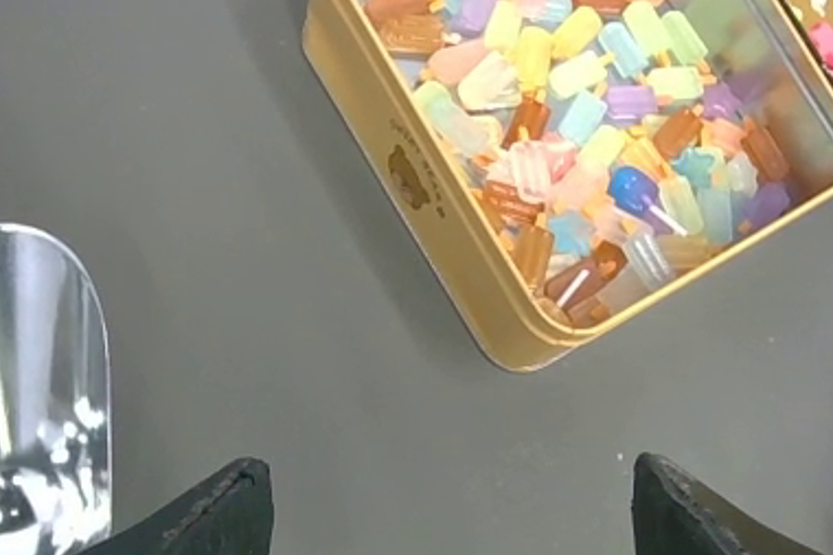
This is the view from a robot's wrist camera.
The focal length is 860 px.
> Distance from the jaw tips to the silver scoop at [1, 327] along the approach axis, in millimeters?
88 mm.
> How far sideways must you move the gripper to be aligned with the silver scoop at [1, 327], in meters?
0.132 m to the left.
